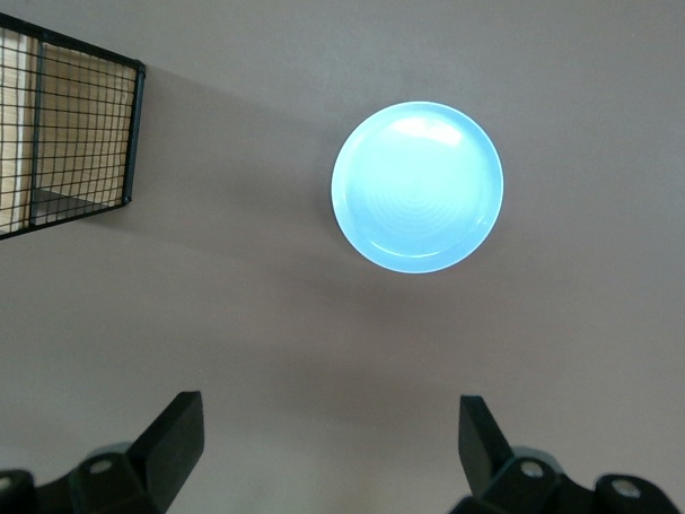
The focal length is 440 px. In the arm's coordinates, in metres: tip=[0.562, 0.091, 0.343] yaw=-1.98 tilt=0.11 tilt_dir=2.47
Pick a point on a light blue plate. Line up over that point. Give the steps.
Light blue plate: at (418, 182)
Going straight down, the gripper lands at: (359, 234)
Offset right in the image ≈ 0.065 m
Offset up in the image ≈ 0.056 m
Image right, in the arm's axes = (cos(yaw), sin(yaw)) = (cos(-1.98), sin(-1.98)) = (-0.398, -0.917)
Image up, in the arm's axes = (-sin(yaw), cos(yaw)) = (0.917, -0.398)
Move = offset right · image right + offset up · image up = 0.065 · (-0.398, -0.917) + 0.056 · (0.917, -0.398) = (0.025, -0.082) m
Goal = tip + move = (0.562, 0.091) + (0.025, -0.082) = (0.587, 0.009) m
Length of the move = √(0.025² + (-0.082)²) = 0.086 m
Lined up before the move (within 0.02 m)? 0.086 ≥ 0.02, so no
